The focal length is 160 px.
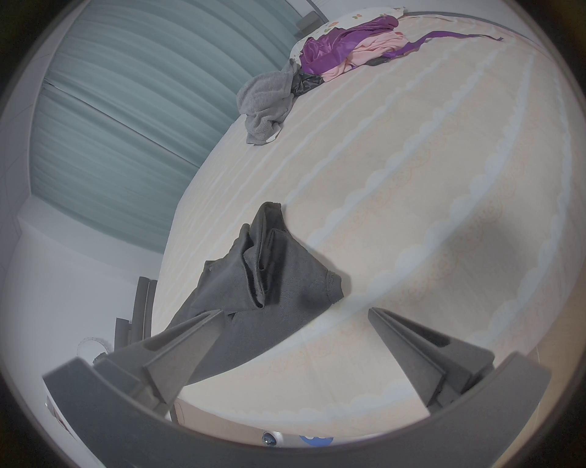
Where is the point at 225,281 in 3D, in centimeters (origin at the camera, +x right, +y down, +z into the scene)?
(-7.9, 5.6, 17.4)

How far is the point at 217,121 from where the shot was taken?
44.82 inches

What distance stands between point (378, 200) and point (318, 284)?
3.62 inches

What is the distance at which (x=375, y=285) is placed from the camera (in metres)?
0.11

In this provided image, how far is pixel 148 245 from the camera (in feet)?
6.09

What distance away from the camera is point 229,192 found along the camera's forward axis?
37.8cm

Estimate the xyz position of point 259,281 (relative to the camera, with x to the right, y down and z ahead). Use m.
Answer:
(-0.033, 0.047, 0.150)

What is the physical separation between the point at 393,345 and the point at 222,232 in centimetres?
33.0

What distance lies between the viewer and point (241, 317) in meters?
0.18

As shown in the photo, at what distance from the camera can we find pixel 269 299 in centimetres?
15.7

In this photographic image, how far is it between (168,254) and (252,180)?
2.580 ft

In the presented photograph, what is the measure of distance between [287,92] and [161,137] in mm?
1473

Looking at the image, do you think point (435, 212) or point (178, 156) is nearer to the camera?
point (435, 212)

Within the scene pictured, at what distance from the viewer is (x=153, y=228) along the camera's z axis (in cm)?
169.4

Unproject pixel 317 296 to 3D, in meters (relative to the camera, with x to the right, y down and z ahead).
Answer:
(0.022, 0.054, 0.131)

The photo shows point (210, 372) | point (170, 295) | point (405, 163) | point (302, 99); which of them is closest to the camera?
point (405, 163)

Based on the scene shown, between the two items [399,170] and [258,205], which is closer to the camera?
[399,170]

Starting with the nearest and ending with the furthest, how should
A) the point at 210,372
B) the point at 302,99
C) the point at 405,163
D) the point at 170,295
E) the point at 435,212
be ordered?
the point at 435,212 → the point at 405,163 → the point at 210,372 → the point at 302,99 → the point at 170,295

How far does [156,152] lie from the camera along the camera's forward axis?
3.649 ft

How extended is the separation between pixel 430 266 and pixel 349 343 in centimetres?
8.3

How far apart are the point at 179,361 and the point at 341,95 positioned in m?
0.39

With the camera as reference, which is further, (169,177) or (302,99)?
(169,177)

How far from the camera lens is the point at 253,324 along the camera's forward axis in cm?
16.0
